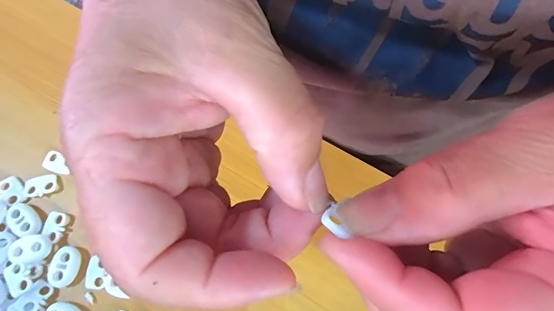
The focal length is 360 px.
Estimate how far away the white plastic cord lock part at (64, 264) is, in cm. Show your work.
Edge pixels: (74, 247), (53, 286)
Real size ~ 2.5 cm
Size in the image = sqrt((74 - 53)**2 + (286 - 247)**2) = 44 px
Depth = focal length * real size / size in the image = 360 * 2.5 / 44 = 20.5 cm
